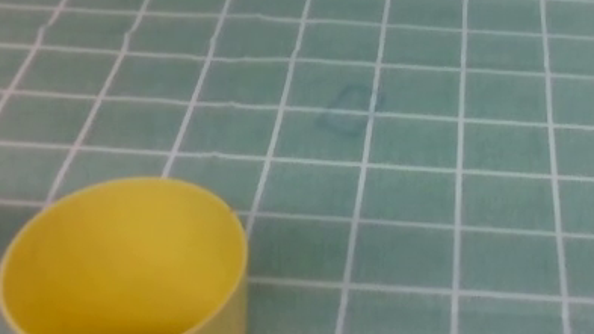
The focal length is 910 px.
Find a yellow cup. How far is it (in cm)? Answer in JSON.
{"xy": [127, 315], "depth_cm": 35.4}
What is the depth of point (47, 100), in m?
0.491
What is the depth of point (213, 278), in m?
0.343
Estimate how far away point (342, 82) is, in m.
0.514
